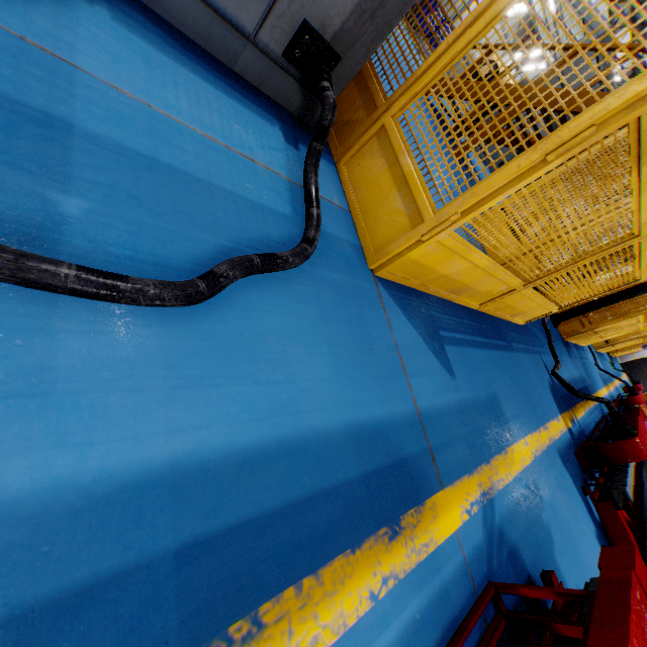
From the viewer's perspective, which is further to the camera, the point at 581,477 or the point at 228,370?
the point at 581,477

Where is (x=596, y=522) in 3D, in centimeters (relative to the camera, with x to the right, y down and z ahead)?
(303, 220, 358)

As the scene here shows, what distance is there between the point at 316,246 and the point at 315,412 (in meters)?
0.98

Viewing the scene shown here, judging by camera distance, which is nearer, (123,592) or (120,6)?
(123,592)

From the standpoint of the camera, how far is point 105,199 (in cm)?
109

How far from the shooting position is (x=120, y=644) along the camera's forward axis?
27.6 inches

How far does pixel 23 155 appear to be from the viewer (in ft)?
3.18

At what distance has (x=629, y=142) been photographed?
160 cm

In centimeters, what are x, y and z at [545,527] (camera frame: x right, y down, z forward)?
(174, 160, 254)

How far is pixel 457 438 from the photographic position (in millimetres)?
2133

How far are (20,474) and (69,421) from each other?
0.13m

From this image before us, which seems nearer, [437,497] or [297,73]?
[437,497]

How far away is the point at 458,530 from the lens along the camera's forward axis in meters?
1.73

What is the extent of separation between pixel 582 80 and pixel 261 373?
198 centimetres

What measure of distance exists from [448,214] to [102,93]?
1719 millimetres

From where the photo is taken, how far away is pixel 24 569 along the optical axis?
2.14 ft

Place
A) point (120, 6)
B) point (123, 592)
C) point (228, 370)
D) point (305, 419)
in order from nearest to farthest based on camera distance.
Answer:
point (123, 592) → point (228, 370) → point (305, 419) → point (120, 6)

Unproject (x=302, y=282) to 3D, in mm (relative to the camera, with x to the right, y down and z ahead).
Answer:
(-106, -210, 1659)

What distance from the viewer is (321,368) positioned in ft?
4.91

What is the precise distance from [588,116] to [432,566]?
2.15 metres

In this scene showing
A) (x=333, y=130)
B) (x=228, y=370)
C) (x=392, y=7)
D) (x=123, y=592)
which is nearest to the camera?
(x=123, y=592)

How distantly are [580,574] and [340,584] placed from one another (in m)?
2.81

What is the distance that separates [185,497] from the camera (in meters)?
0.90
